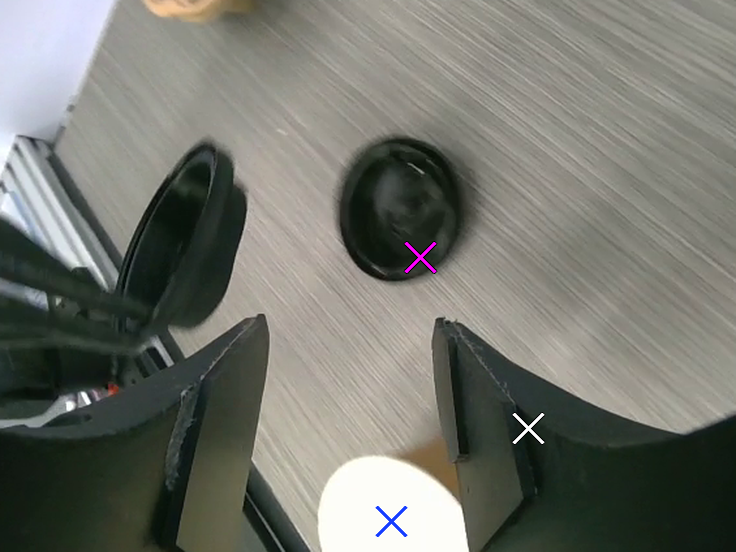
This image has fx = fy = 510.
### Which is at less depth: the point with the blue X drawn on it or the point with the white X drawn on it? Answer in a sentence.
Going with the point with the white X drawn on it.

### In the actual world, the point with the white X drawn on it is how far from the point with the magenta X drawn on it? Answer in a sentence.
That's roughly 0.245 m.

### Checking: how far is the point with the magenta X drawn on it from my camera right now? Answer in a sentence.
I'd estimate 0.318 m.

